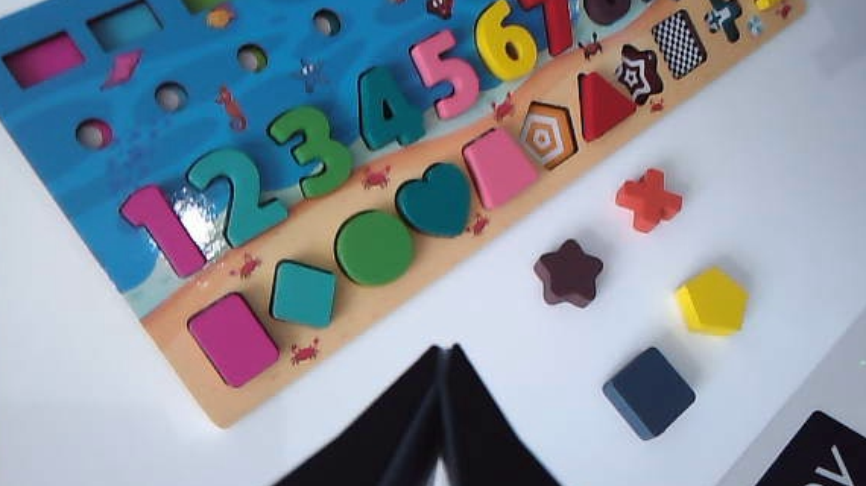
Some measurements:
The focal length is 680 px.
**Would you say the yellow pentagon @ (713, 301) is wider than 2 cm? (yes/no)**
yes

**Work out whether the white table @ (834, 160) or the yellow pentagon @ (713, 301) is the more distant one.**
Out of the white table @ (834, 160) and the yellow pentagon @ (713, 301), the one further from the camera is the white table.

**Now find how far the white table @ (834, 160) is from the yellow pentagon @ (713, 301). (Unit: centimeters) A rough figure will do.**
The vector from the yellow pentagon @ (713, 301) to the white table @ (834, 160) has a length of 14 cm.

